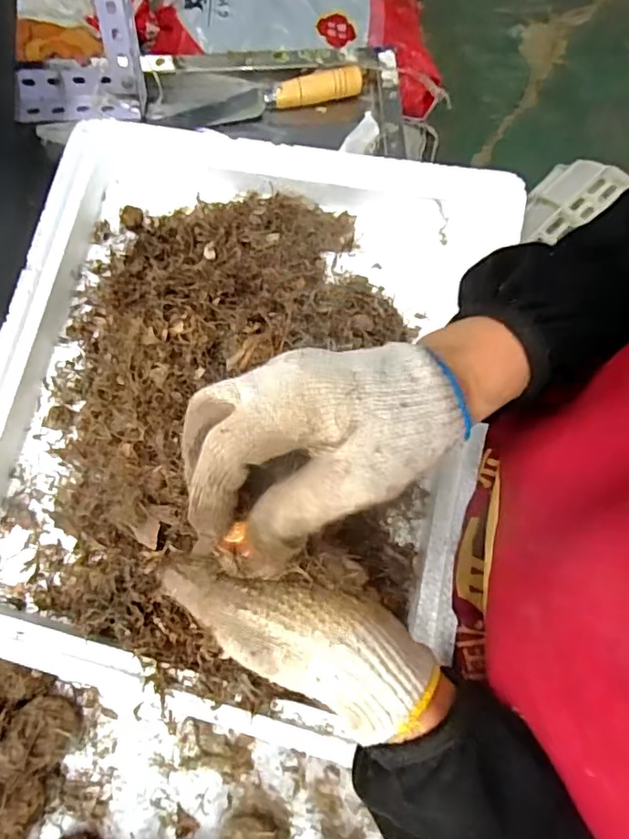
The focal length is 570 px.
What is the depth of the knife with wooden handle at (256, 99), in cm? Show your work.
Opposite edges: (150, 123), (363, 76)
Physical size ≈ 21.2 cm
Size in the image = √((363 − 150)² + (123 − 76)²) = 218 px
Distance from the camera = focal length × physical size / size in the image = 570 × 21.2 / 218 = 55.4 cm
